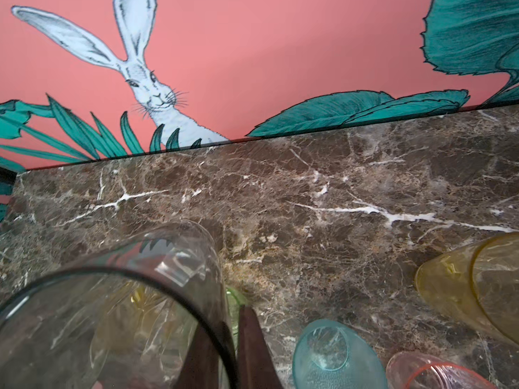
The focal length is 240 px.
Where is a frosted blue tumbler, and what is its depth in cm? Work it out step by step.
Position in the image: (337, 361)
Edges: (294, 354), (375, 354)
Apparent size = 375 - 294 = 81 px
Physical size ≈ 7.1 cm
Distance = focal length × physical size / apparent size = 240 × 7.1 / 81 = 21.0 cm
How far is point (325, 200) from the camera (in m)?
0.374
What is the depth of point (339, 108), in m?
0.385
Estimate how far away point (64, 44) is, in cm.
29.5
